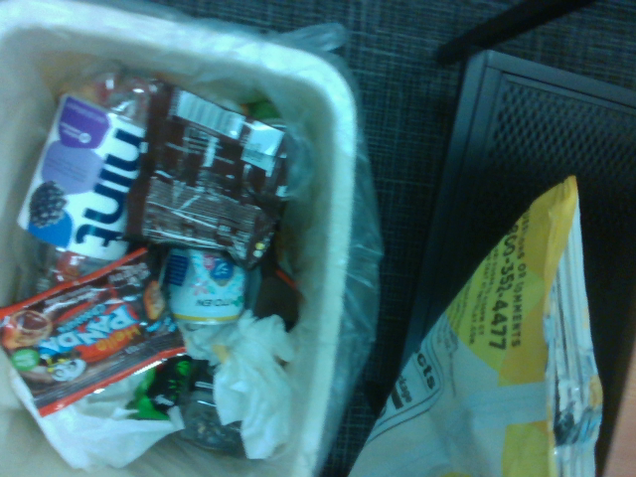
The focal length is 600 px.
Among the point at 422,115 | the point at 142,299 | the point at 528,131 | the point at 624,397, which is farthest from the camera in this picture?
the point at 422,115

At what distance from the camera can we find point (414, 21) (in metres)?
0.647

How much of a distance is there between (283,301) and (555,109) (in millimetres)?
288

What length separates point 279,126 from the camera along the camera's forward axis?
0.405m

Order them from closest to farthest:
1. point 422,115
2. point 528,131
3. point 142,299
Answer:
point 142,299 → point 528,131 → point 422,115

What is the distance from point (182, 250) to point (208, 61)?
13.6 cm

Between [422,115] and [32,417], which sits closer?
[32,417]

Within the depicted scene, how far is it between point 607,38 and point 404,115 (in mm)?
259

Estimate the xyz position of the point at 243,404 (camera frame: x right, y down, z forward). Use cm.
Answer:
(-5.2, 11.7, 42.8)

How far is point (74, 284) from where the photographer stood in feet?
1.242

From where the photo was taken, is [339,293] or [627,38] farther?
[627,38]

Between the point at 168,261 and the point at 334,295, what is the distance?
0.420 ft

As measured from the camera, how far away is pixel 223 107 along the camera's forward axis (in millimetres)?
393

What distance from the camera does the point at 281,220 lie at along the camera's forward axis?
451mm

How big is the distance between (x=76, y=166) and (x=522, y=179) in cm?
36.2

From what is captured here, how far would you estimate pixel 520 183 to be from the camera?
530 millimetres

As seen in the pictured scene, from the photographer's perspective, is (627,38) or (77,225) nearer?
(77,225)

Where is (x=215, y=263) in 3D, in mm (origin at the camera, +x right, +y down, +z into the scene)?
(-73, 18, 429)

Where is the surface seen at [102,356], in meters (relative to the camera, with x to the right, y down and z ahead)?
(-0.145, 0.079, 0.408)

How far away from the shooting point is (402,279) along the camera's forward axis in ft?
2.252

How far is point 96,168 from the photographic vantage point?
0.377m

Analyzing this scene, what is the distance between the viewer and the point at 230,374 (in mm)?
432

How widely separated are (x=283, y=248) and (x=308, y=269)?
0.143 ft
